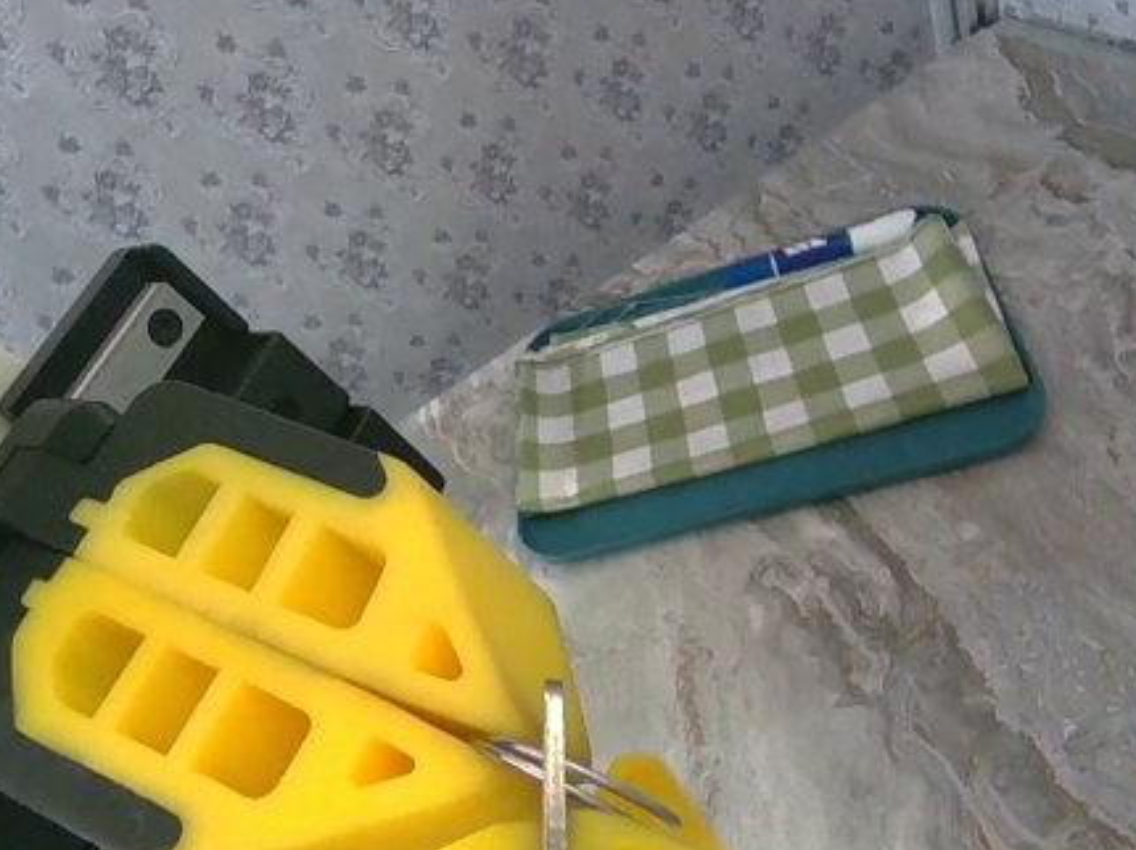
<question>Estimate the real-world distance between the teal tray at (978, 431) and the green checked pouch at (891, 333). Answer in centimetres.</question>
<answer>Around 9.6 cm</answer>
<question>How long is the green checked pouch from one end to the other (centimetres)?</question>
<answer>Around 30.3 cm</answer>
